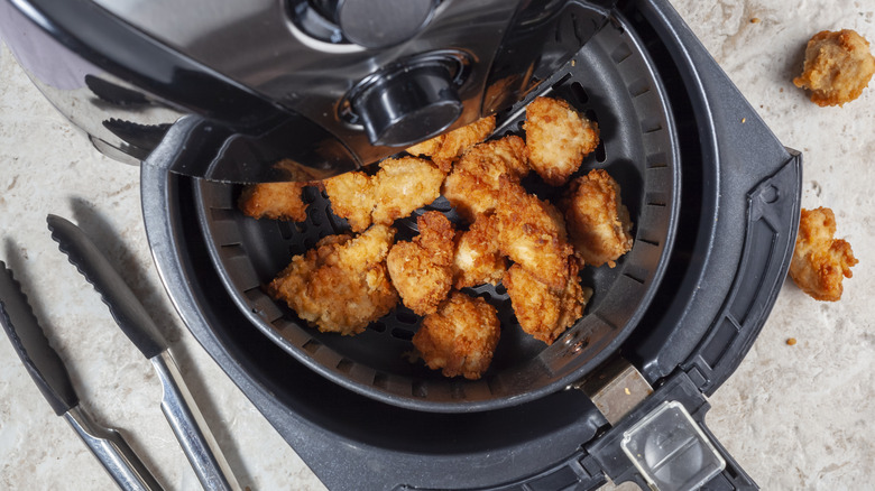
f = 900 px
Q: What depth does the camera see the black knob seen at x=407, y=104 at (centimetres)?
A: 31.7
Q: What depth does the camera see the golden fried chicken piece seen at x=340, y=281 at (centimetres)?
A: 45.3
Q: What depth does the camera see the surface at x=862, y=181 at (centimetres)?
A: 52.4
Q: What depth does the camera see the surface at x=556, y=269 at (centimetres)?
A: 43.9
